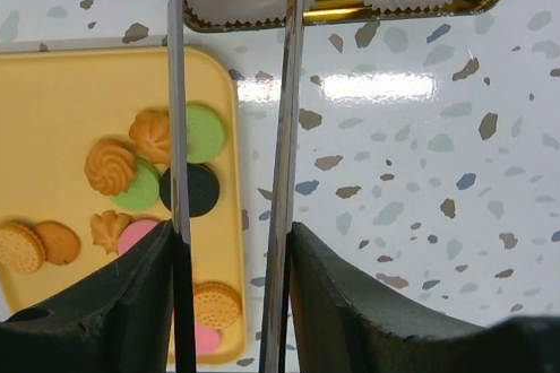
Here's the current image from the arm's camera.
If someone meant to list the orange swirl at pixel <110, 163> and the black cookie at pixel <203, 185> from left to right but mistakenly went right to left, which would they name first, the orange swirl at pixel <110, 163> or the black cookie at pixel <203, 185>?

the black cookie

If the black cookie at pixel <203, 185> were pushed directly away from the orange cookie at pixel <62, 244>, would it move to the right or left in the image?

right

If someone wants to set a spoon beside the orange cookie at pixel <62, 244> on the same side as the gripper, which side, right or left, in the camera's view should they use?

right

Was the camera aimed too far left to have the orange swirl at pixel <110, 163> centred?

no

